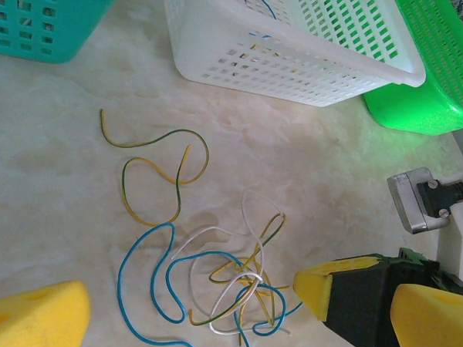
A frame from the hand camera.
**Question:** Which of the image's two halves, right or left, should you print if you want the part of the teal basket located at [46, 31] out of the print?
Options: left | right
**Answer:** right

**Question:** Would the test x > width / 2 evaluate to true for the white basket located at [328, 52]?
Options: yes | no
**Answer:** yes

